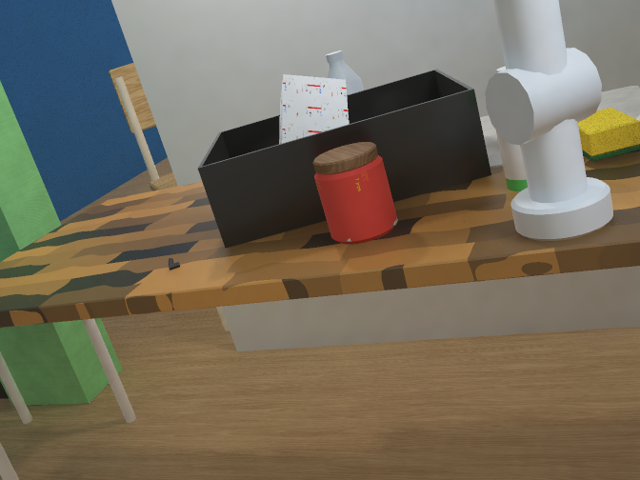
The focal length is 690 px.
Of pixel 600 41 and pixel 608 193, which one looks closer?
pixel 608 193

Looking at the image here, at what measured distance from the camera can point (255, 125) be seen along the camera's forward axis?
117.0 centimetres

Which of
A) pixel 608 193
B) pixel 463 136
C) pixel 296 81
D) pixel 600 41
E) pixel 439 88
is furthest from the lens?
pixel 600 41

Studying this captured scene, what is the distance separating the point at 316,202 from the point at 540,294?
0.888m

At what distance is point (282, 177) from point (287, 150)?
39 mm

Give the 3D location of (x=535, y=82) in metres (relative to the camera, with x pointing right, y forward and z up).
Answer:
(0.202, 0.657, 0.148)

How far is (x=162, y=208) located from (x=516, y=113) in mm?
813

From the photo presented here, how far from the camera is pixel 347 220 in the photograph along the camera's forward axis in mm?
838

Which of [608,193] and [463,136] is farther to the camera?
[463,136]

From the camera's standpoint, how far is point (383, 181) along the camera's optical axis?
84.0 centimetres

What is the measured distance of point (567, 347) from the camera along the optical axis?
5.256ft

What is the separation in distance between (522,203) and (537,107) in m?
0.115

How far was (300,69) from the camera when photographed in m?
1.611

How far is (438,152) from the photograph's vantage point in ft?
3.069

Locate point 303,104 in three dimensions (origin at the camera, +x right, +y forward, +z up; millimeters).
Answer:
(-25, 1034, 203)

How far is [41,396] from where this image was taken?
2029 mm

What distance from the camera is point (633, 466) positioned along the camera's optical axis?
3.991ft

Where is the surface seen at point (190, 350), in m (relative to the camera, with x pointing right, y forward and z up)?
(-0.397, 2.119, -0.342)

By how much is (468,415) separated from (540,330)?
346 millimetres

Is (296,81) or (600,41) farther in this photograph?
(600,41)

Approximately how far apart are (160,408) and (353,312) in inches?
22.74

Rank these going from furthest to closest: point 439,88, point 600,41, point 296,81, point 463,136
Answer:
point 600,41
point 439,88
point 296,81
point 463,136

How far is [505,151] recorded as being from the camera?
859 mm
